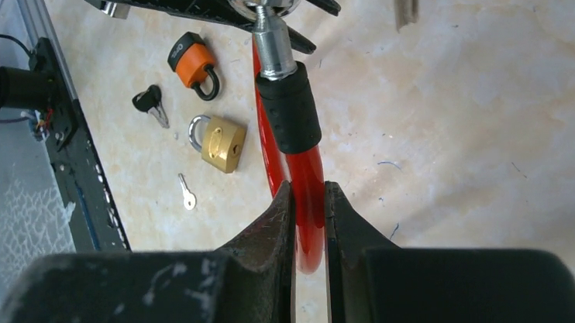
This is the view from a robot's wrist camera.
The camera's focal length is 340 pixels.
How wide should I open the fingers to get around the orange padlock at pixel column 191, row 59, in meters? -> 0.043 meters
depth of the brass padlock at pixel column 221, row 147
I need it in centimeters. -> 32.5 centimeters
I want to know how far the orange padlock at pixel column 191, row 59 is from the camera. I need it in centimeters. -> 34.6 centimeters
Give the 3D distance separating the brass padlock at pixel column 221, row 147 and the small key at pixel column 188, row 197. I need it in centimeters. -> 9.4 centimeters
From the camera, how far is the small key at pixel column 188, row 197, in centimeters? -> 37.8 centimeters
